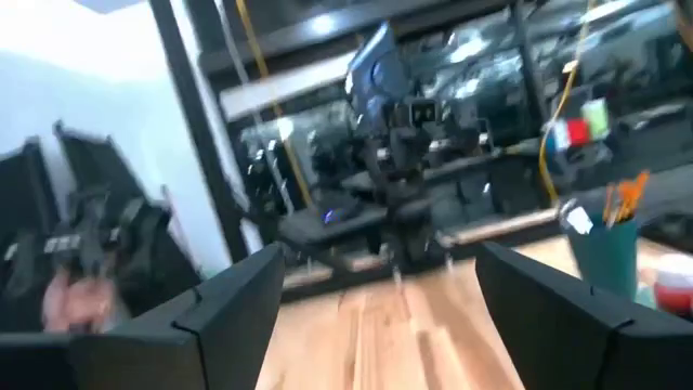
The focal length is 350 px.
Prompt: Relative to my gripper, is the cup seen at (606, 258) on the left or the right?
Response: right

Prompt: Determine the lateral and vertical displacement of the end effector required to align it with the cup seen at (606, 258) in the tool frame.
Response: 29.3 centimetres right, 16.1 centimetres down

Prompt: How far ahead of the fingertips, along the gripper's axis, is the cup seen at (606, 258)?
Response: approx. 26.7 centimetres

